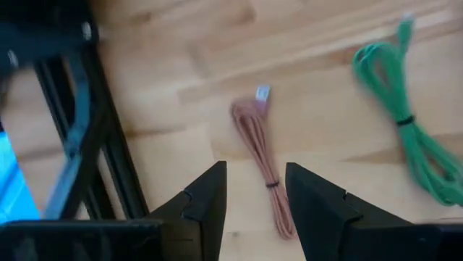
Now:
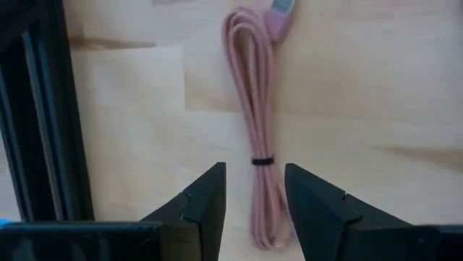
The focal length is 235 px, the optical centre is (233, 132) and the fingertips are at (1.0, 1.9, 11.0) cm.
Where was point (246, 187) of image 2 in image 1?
[266, 203]
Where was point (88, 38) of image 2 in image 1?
[137, 131]
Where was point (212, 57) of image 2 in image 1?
[225, 129]
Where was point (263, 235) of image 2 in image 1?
[285, 230]
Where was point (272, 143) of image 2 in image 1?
[276, 173]
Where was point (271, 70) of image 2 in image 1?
[264, 131]
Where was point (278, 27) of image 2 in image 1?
[263, 107]
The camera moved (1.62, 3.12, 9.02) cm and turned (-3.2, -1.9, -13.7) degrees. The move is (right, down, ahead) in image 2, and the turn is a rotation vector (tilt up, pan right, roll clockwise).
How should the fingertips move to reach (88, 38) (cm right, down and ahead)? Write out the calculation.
In image 1: (137, 131)
Lens distortion: small
Corrected for the turn = (137, 131) rotated by (3.2, 1.9, 13.7) degrees = (150, 96)
Parallax in x = 150 - 88 = 62 px
Pixels from centre = 150 - 233 = -83 px
Depth = (focal length · move right - pixels from centre · move ahead) / parallax = (235 · 1.62 - (-83) · 9.02) / 62 = (380.7 - (-748.66)) / 62 = 1129.36 / 62 = 18.2 cm
Right of the camera = (x - centre x) · depth / focal length = (88 - 233) · 18.2 / 235 = -11.2 cm
Down from the camera = (y - centre y) · depth / focal length = (38 - 132) · 18.2 / 235 = -7.3 cm
Offset = (right, down, depth) - fingertips = (-11.2, -7.3, 18.2) - (1.0, 1.9, 11.0) = (-12.2, -9.2, 7.2) cm
Between the fingers? no
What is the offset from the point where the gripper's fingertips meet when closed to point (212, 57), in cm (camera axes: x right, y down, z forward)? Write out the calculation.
In image 1: (225, 129)
Lens distortion: small
Corrected for the turn = (225, 129) rotated by (3.2, 1.9, 13.7) degrees = (235, 115)
Parallax in y = 115 - 57 = 58 px
Pixels from centre = 115 - 132 = -17 px
Depth = (focal length · move down - pixels from centre · move ahead) / parallax = (235 · 3.12 - (-17) · 9.02) / 58 = (733.2 - (-153.34)) / 58 = 886.54 / 58 = 15.3 cm
Right of the camera = (x - centre x) · depth / focal length = (212 - 233) · 15.3 / 235 = -1.4 cm
Down from the camera = (y - centre y) · depth / focal length = (57 - 132) · 15.3 / 235 = -4.9 cm
Offset = (right, down, depth) - fingertips = (-1.4, -4.9, 15.3) - (1.0, 1.9, 11.0) = (-2.4, -6.8, 4.3) cm
Between the fingers? no
